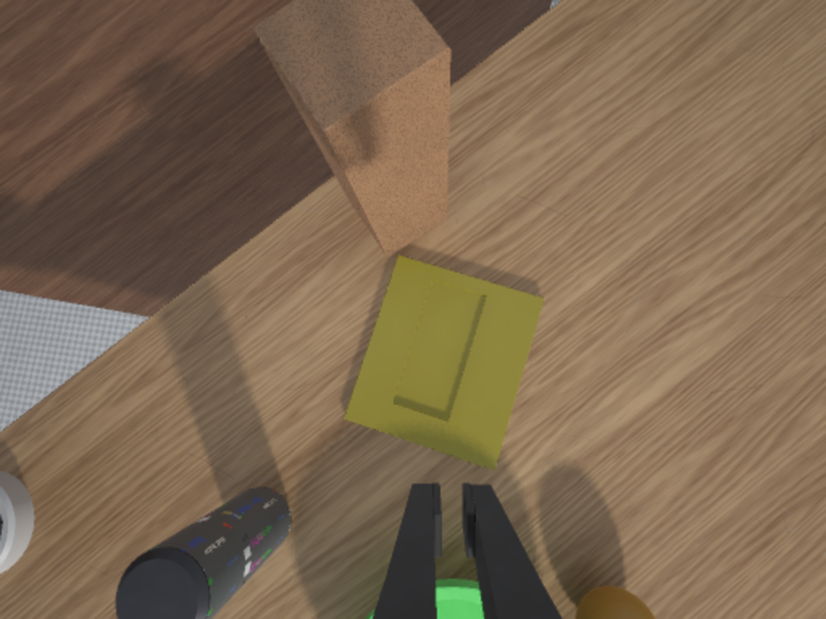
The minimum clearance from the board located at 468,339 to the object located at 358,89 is 0.2 inches.
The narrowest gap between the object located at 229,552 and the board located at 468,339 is 3.2 inches.
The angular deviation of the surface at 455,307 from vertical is 90°.
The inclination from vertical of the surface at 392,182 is 0°.
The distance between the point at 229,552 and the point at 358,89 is 10.6 inches.
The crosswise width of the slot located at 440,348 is 1.9 inches.
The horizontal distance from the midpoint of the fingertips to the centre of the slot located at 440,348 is 2.4 inches.
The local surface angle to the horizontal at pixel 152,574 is 0°.
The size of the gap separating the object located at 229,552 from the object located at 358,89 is 8.6 inches.
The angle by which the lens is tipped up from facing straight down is 9°.
